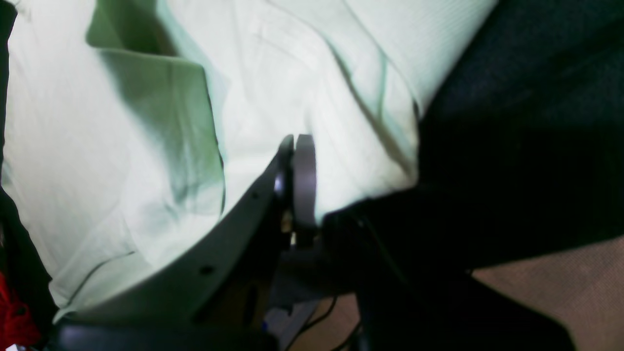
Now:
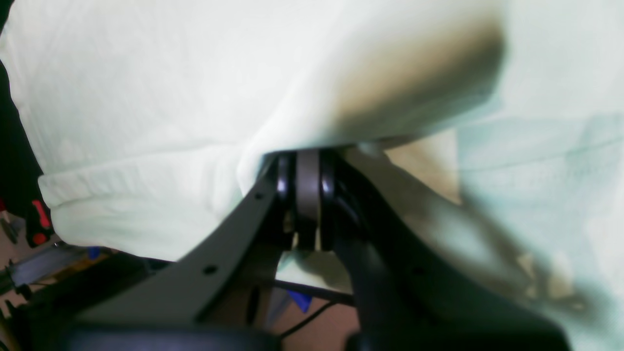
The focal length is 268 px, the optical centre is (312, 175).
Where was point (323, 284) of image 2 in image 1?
hidden
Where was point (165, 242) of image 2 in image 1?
hidden
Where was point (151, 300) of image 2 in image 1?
on the gripper
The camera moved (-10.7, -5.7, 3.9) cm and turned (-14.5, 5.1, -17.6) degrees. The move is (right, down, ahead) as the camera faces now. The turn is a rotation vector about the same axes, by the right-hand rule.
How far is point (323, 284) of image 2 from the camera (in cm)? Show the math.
Same point in image 1: hidden, so can't triangulate
Depth by eye ≈ 15.9 cm
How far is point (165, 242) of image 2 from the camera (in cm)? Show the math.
Same point in image 1: hidden, so can't triangulate
Depth by eye ≈ 24.3 cm
